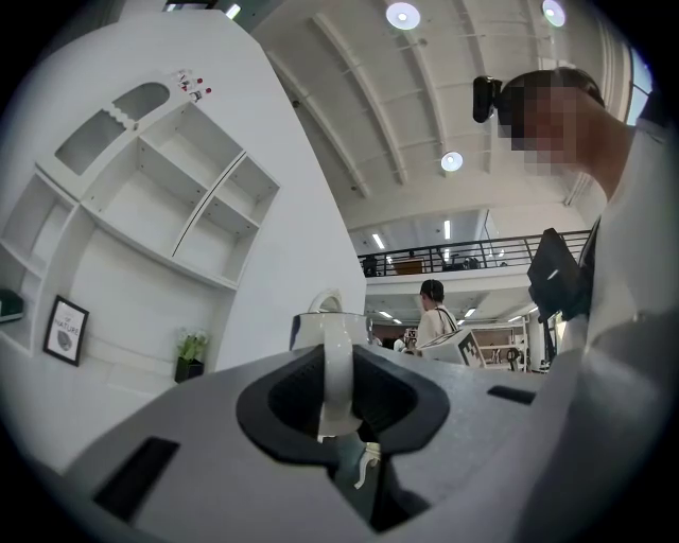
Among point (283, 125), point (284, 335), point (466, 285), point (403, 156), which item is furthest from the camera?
point (403, 156)

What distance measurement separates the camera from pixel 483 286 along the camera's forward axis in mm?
3116

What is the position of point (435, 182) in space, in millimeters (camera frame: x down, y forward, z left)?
(-3018, 4821, -3507)

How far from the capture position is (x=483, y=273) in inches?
125.76

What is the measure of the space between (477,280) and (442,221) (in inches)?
106.26

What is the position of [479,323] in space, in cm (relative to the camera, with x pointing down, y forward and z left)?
(229.2, 493.4, -563.0)

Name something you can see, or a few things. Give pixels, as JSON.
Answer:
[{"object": "handle", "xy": [337, 365]}]

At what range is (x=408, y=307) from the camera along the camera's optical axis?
17.287 feet

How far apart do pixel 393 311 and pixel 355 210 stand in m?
4.208

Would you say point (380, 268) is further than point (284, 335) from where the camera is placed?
Yes

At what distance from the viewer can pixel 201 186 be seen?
0.494 m

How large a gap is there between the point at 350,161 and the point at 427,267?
414.5 centimetres

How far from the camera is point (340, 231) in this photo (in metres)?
1.957

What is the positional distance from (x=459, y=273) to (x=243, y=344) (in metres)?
4.515

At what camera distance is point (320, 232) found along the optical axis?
1592mm

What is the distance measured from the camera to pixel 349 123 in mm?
3694

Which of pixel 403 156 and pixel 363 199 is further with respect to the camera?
pixel 363 199

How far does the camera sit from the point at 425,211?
15.368ft
